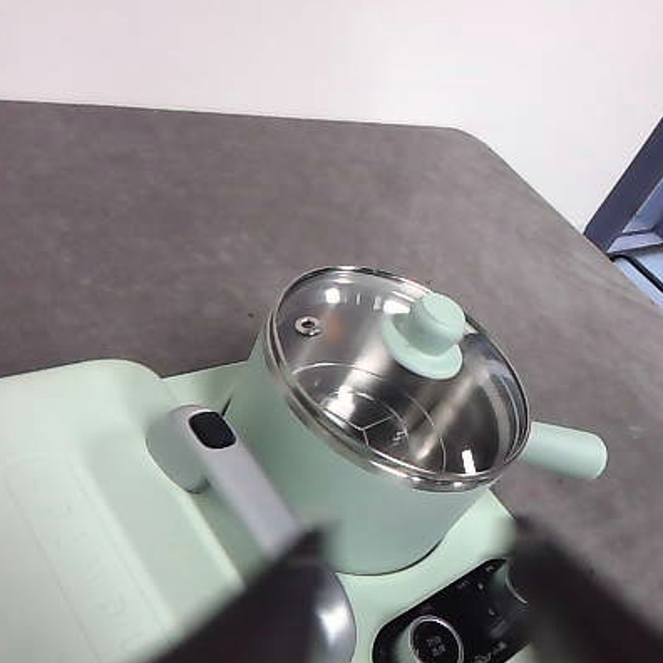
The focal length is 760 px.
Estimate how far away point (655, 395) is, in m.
0.838
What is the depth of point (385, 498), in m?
0.371
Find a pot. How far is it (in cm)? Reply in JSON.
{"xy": [395, 404], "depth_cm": 41.5}
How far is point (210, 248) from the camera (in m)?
0.651
